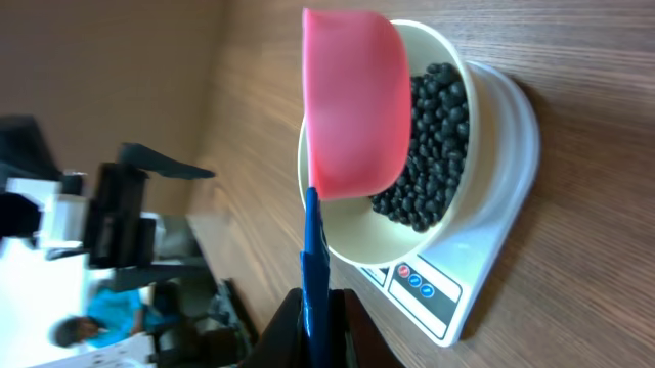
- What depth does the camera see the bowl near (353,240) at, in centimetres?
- 26.0 cm
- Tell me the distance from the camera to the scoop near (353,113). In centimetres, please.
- 12.9 cm
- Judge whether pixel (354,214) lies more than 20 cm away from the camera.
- Yes
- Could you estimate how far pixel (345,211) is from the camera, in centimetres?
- 28.9 cm
